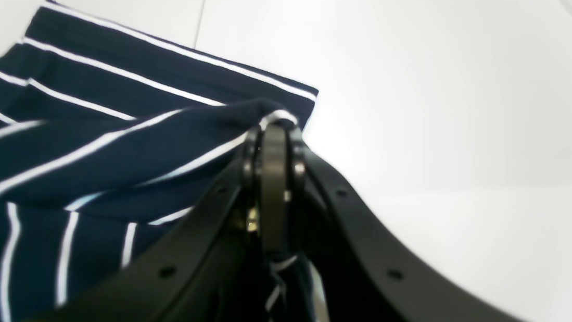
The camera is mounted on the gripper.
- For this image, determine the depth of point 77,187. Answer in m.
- Roughly 0.152 m
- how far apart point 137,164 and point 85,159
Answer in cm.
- Roughly 2.8 cm
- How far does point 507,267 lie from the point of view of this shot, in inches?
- Roughly 6.7 in
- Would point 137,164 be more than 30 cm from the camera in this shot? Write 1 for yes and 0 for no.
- 0
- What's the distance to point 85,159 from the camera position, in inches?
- Roughly 6.0 in
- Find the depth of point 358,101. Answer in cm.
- Roughly 19.4 cm
